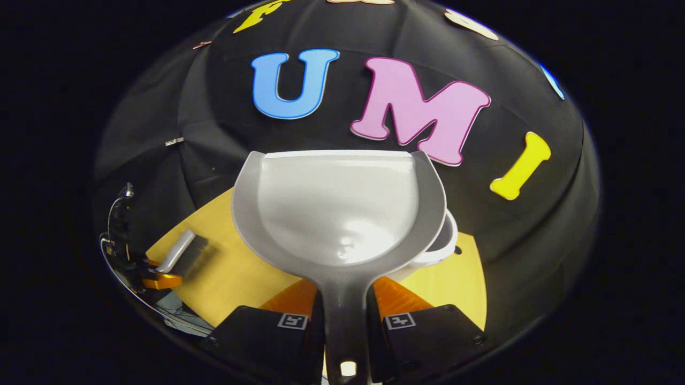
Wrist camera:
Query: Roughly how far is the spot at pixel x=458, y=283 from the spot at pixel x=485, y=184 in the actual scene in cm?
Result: 36.6 cm
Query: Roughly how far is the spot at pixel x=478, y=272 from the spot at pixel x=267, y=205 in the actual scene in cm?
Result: 67.9 cm
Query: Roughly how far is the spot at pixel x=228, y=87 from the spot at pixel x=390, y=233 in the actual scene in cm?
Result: 80.6 cm
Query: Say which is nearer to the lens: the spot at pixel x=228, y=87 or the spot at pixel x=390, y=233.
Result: the spot at pixel x=390, y=233
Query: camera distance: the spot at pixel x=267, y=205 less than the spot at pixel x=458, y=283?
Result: yes
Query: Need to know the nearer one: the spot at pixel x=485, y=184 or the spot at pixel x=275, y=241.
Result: the spot at pixel x=275, y=241
